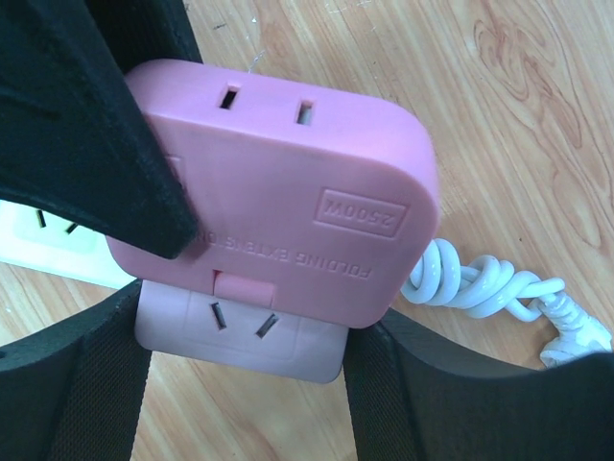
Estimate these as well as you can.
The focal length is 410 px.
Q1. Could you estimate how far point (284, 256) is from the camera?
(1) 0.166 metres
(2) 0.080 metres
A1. (2) 0.080 metres

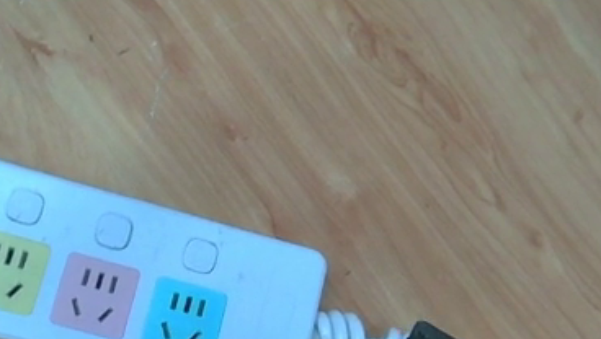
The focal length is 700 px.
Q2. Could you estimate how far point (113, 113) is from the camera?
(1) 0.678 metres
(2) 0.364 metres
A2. (2) 0.364 metres

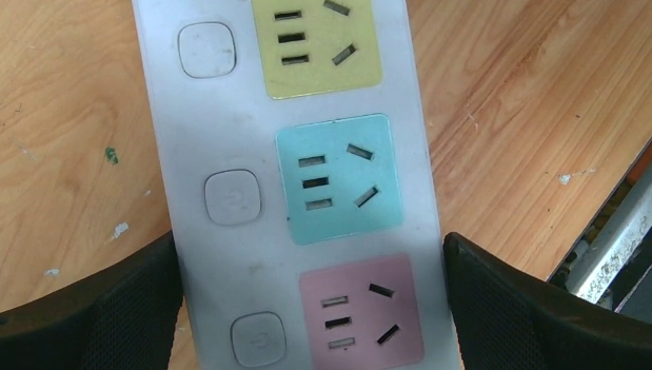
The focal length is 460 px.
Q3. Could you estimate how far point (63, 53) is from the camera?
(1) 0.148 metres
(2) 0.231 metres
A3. (1) 0.148 metres

